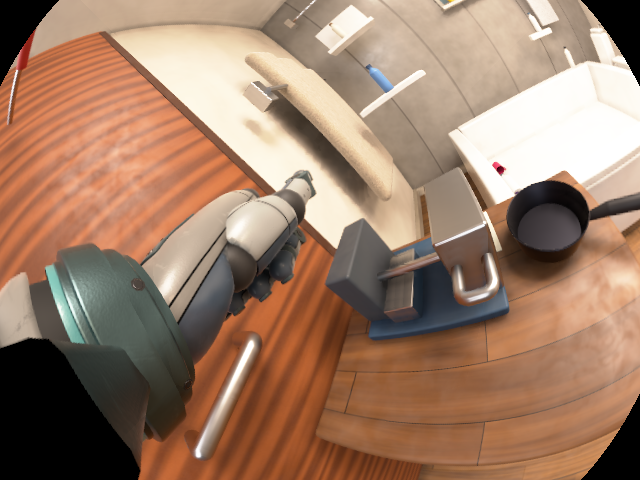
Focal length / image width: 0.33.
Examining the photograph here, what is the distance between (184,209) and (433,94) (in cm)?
208.0

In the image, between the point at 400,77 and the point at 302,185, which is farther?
the point at 400,77

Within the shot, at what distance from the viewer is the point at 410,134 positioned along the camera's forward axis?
176.6cm

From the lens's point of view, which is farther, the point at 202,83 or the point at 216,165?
the point at 202,83

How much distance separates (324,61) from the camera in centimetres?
149.9

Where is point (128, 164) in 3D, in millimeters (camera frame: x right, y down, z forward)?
(-375, -148, 280)

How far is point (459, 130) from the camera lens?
1.356 m

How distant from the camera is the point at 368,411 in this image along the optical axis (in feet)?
0.817

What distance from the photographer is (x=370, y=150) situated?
3.418 feet

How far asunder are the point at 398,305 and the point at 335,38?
1847mm

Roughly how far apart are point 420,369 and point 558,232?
304 mm

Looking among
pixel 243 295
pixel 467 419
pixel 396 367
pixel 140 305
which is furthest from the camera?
pixel 396 367

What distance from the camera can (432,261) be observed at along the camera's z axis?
0.907 feet

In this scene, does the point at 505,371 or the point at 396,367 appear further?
the point at 396,367

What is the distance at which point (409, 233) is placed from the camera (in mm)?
1550

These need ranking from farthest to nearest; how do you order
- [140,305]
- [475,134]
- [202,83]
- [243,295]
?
[475,134] > [202,83] > [243,295] > [140,305]

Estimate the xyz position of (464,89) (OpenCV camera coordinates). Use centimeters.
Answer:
(128.9, -134.3, 126.0)

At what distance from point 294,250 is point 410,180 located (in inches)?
90.44

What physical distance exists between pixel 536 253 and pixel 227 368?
1.673 ft

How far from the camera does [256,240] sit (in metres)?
0.084

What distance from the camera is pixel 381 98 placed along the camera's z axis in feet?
2.754

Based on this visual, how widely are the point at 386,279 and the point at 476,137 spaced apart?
1.810 metres

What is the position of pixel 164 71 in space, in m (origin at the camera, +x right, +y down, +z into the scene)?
(-0.659, -0.714, 0.529)
